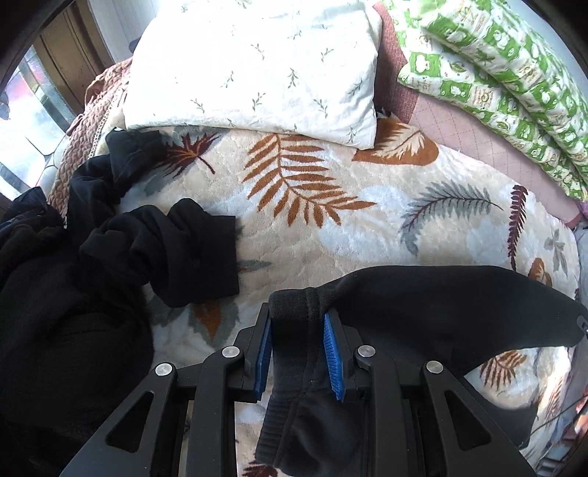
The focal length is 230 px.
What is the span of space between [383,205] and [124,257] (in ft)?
0.964

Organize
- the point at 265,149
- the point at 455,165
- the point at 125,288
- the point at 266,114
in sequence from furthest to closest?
the point at 455,165 → the point at 265,149 → the point at 266,114 → the point at 125,288

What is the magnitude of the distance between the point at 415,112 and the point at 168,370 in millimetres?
444

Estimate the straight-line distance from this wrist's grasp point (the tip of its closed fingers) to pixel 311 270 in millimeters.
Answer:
108

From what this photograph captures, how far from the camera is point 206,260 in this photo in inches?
8.37

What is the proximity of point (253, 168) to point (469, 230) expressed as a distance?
1.053ft

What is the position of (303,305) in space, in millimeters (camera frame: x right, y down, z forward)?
(3, 27, 112)

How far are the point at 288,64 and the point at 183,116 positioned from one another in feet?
0.511

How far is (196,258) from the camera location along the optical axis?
0.205 m

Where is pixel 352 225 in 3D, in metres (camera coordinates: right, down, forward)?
(0.065, -0.031, 0.257)

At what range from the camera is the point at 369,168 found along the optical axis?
0.947 ft

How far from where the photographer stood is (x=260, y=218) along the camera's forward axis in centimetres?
25.0

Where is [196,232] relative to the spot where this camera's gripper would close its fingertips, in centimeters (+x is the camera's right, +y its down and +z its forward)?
(-10.2, -5.4, 8.2)

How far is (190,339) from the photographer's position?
199 mm

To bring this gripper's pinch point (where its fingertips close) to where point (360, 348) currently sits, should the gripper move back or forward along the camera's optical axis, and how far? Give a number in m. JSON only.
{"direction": "back", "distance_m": 0.052}

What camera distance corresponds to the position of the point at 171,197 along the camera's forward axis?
0.835 ft

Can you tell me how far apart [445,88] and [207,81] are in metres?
0.321

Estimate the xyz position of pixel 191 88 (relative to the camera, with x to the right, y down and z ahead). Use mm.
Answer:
(-137, -211, 211)

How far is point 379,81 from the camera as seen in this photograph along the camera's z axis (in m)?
0.274

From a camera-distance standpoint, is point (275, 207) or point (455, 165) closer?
point (275, 207)

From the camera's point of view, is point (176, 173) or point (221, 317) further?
point (176, 173)

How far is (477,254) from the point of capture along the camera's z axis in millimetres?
255

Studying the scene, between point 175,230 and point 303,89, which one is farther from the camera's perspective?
point 303,89

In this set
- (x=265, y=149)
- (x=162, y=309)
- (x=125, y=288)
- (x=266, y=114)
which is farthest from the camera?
(x=265, y=149)

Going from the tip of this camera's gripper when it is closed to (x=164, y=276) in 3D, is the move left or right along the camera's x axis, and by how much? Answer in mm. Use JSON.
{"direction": "left", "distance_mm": 125}

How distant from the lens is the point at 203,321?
20.7 centimetres

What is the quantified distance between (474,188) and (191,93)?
466 millimetres
